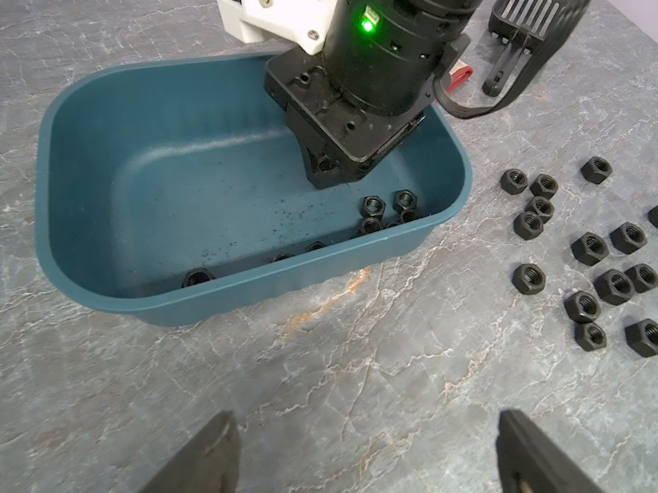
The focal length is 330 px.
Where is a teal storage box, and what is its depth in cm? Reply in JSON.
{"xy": [173, 186], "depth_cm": 25.2}
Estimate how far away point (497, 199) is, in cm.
31.0
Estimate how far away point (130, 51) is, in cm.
31.9
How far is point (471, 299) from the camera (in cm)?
25.4
